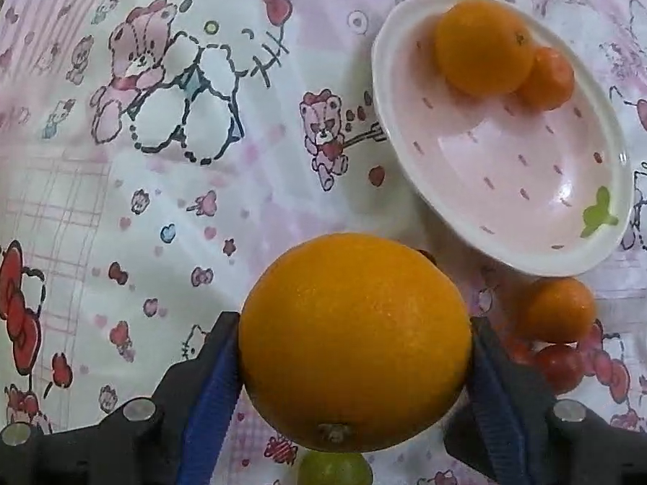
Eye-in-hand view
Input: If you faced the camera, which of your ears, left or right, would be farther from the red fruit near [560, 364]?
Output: right
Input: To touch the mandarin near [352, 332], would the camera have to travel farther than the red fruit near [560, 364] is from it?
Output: no
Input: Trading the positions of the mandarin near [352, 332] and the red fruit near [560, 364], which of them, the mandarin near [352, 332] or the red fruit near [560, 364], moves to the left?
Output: the red fruit
